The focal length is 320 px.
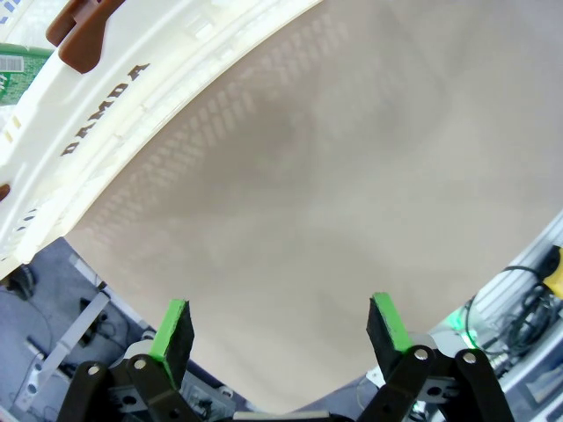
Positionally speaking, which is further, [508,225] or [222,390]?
[222,390]

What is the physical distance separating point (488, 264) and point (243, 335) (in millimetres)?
303

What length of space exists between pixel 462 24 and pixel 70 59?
12.87 inches

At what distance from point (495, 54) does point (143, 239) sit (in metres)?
0.42

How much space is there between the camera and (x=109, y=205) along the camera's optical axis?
0.982 ft

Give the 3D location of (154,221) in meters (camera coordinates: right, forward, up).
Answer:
(-0.127, 0.305, -0.006)

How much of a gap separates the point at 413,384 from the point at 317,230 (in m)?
0.23

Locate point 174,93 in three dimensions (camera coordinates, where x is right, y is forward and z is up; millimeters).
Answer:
(-81, 224, 95)

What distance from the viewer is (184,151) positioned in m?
0.28

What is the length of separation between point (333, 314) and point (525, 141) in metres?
0.30

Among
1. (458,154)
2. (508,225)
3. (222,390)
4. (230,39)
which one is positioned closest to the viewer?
(230,39)

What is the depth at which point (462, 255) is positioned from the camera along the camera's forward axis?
31.8 centimetres

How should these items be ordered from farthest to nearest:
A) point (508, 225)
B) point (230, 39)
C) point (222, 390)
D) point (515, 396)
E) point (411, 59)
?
1. point (222, 390)
2. point (515, 396)
3. point (508, 225)
4. point (411, 59)
5. point (230, 39)

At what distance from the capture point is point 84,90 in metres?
0.10

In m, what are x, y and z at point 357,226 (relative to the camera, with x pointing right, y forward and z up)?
(0.076, 0.306, -0.010)

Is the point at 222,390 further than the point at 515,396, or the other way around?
the point at 222,390

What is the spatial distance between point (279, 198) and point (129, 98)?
16.6cm

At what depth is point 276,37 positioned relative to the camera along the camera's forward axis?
9.85 inches

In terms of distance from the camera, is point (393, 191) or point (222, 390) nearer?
point (393, 191)

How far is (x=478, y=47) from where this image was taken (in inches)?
9.67

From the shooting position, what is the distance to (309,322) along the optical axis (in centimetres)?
34.2

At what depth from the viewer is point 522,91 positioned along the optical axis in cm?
25.7

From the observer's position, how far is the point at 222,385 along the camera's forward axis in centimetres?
144.9
